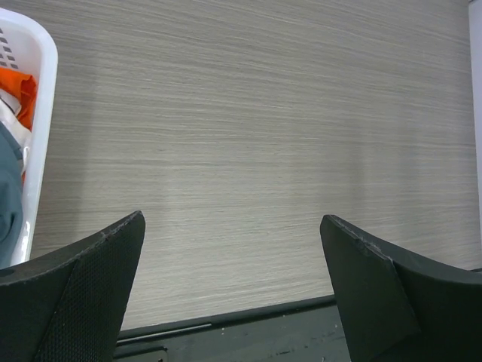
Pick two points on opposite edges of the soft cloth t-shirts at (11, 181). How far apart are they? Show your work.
Actual size ≈ 11.2 cm
Endpoints: (11, 136), (11, 258)
Size in the image = 258 − 136 = 122 px
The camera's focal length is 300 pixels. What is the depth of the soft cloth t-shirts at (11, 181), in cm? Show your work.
Depth = focal length × actual size ÷ size in the image = 300 × 11.2 ÷ 122 = 27.5 cm
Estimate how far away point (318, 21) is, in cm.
55.8
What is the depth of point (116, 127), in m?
0.408
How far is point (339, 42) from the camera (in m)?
0.575
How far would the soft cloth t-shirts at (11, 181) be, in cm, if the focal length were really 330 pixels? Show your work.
Depth = focal length × actual size ÷ size in the image = 330 × 11.2 ÷ 122 = 30.3 cm
